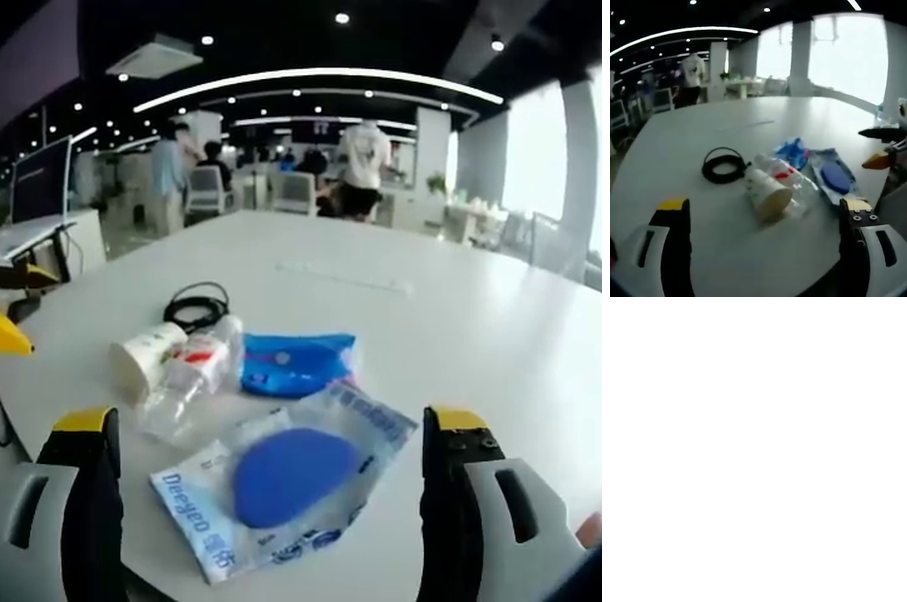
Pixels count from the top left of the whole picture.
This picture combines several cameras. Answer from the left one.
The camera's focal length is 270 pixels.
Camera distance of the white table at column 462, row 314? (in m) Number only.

0.459

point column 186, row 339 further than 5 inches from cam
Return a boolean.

True

